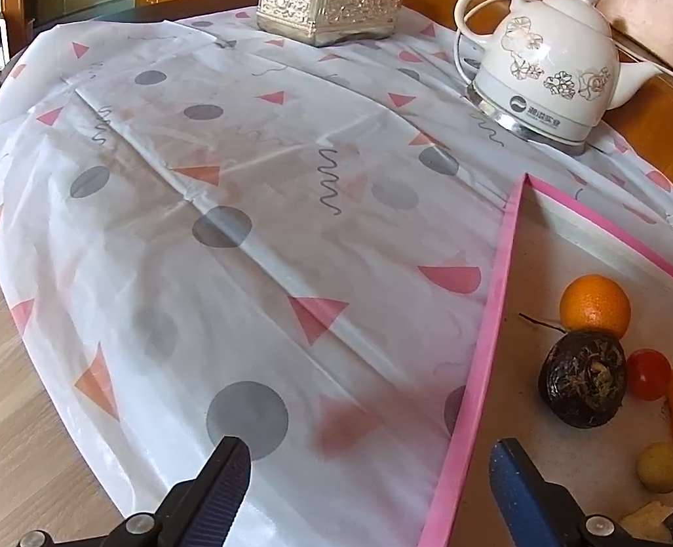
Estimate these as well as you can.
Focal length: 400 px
Operator: What's the additional depth of the small tomato at pixel (649, 374) compared with the yellowish fruit at pixel (660, 466)? Roughly is fine.
Robot: 3 cm.
Operator: Determine whether the tissue box at pixel (331, 6) is located at a distance greater than 90 cm from the camera. True or false?
Robot: False.
Operator: Tell me the distance between the camera and the dark rough fruit at pixel (583, 380). Roughly is fine.
Robot: 14 cm.
Operator: Please determine how far apart the dark rough fruit at pixel (583, 380) and the small tomato at pixel (649, 374) are. Roughly is fine.
Robot: 6 cm.
Operator: depth of the tray at pixel (480, 376)
Roughly is fine.
Robot: 14 cm.
Operator: What's the length of the vector from the yellowish fruit at pixel (660, 466) to the white kettle at pixel (552, 75)? Roughly is fine.
Robot: 34 cm.
Operator: Estimate the distance between the camera and the white kettle at pixel (552, 75). Roughly is fine.
Robot: 31 cm.
Operator: From this vantage point, how far off is point (226, 492)? Roughly is fine.
Robot: 9 cm.
